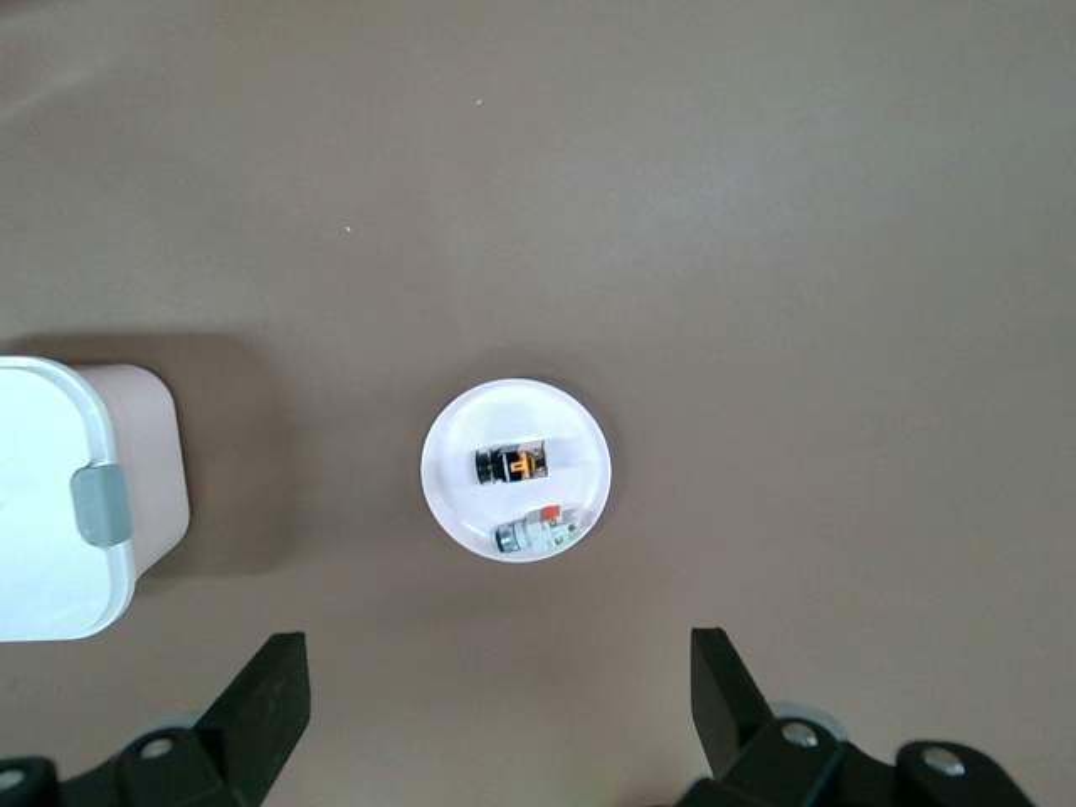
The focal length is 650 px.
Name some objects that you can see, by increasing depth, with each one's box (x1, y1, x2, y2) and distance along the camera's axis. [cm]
1. white plastic container: [0, 356, 190, 641]; 50.3 cm
2. black battery: [476, 440, 548, 484]; 61.2 cm
3. white round plate: [420, 378, 612, 563]; 62.8 cm

